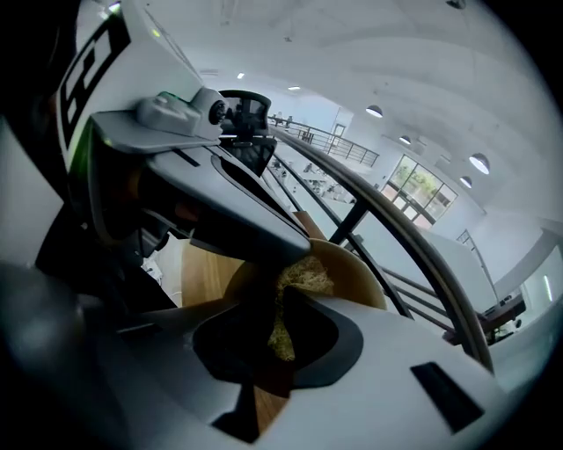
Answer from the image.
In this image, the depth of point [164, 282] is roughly 97 centimeters.
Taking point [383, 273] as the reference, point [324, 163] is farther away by 19 centimeters.
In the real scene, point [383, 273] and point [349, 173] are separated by 46 centimeters, point to point.
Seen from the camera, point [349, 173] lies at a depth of 53 centimeters.
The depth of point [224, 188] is 6 centimeters.
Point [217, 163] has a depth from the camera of 7 centimeters.
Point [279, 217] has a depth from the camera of 9 centimeters.
